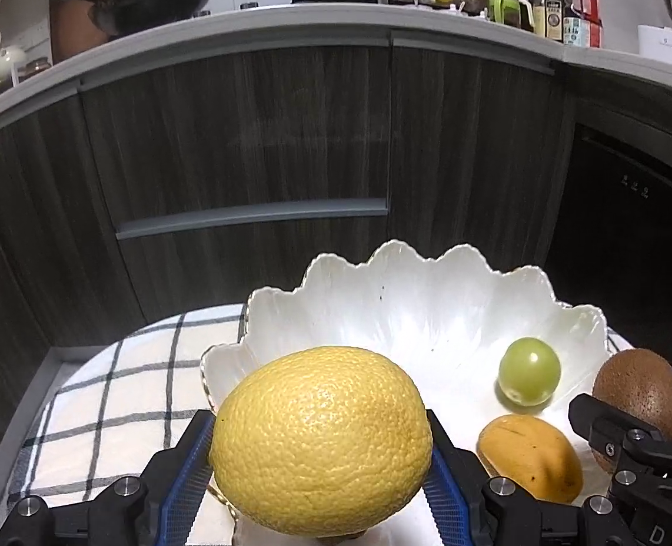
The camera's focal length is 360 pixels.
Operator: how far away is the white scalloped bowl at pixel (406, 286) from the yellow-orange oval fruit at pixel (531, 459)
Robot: around 0.172 m
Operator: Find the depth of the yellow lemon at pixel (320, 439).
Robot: around 0.071 m
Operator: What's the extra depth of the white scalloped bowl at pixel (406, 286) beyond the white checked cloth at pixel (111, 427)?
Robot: around 0.080 m
